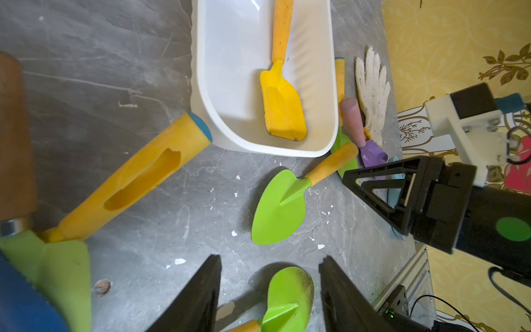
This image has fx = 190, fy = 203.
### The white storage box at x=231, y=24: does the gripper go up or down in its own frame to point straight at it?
up

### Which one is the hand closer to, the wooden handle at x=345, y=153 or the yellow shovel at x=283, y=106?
the yellow shovel

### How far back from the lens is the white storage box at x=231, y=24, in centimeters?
~22.0 cm

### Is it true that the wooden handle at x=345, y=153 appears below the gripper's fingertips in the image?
no

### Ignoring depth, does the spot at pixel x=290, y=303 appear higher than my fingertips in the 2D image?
no

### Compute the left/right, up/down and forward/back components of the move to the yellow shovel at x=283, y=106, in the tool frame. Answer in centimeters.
2.2 cm to the right, 3.9 cm up and 17.7 cm forward

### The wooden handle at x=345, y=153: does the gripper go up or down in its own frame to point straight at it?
down

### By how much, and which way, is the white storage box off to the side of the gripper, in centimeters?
4.1 cm to the left

